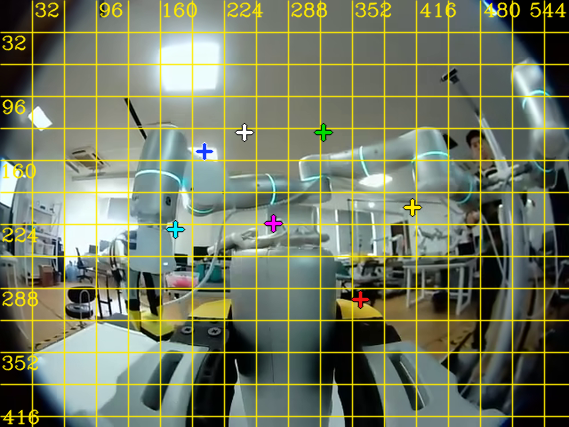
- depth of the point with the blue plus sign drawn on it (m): 2.77
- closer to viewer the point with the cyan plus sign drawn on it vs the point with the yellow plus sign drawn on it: point with the cyan plus sign drawn on it
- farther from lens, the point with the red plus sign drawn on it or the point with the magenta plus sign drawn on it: point with the red plus sign drawn on it
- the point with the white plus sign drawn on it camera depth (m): 2.41
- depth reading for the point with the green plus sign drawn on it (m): 2.45
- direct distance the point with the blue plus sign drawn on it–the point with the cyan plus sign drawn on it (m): 2.31
